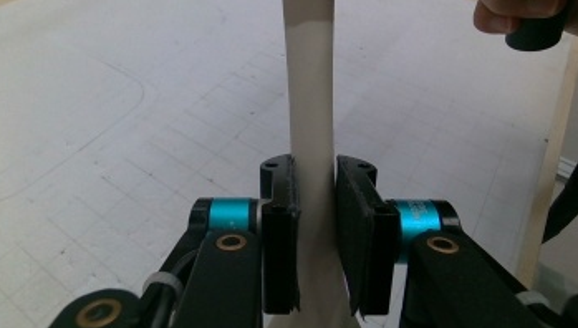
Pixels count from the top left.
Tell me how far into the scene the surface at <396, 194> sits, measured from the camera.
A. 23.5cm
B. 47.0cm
A
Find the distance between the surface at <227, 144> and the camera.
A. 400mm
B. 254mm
B
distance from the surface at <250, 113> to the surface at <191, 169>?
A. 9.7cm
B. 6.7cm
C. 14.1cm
B
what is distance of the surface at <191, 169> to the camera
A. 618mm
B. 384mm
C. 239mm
C
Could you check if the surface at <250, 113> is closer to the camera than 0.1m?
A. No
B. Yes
A
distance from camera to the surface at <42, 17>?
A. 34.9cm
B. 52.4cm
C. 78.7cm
A
